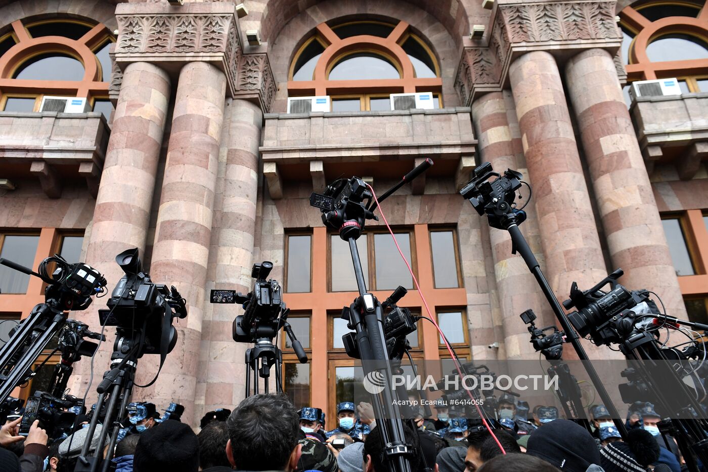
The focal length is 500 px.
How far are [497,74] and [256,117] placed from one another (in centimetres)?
736

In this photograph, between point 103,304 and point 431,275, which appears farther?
point 431,275

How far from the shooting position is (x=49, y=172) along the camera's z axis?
14734mm

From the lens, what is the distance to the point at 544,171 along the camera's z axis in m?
12.5

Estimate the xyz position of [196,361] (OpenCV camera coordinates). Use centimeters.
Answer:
(-354, 284, 1132)

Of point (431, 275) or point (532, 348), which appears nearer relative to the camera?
point (532, 348)

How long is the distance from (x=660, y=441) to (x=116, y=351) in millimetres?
6280

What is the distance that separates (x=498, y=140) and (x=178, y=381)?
10442 millimetres

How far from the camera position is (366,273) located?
14.8 metres

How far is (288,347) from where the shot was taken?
1389 centimetres

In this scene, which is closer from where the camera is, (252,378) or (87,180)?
(252,378)

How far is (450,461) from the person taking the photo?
388 centimetres

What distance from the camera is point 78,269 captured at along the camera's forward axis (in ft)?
19.4

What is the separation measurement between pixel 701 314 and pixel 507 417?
26.9ft

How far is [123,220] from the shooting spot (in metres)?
12.0

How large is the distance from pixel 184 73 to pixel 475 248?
31.5 feet

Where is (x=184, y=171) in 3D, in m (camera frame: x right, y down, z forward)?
(-4.23, -1.61, 12.53)

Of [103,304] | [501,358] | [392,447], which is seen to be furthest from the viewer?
[501,358]

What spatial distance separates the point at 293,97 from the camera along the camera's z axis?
653 inches

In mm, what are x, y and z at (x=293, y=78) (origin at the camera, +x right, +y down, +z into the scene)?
(-2123, -5497, 17500)

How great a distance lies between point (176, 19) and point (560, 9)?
1098cm

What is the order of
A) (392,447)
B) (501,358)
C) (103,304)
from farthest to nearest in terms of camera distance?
(501,358), (103,304), (392,447)

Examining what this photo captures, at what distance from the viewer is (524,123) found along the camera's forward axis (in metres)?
13.4
